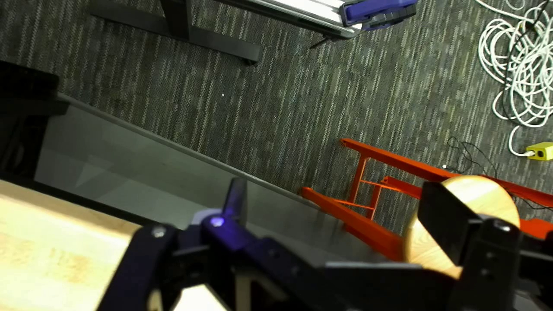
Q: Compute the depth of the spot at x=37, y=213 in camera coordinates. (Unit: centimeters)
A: 26.9 centimeters
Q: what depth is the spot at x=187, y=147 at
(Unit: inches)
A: 50.7 inches
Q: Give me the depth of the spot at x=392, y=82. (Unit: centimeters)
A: 147.6 centimeters
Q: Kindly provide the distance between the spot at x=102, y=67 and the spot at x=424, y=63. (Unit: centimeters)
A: 139.3 centimeters
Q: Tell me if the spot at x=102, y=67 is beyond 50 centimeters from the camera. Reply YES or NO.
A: YES
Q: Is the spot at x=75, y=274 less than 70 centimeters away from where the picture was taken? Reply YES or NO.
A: YES
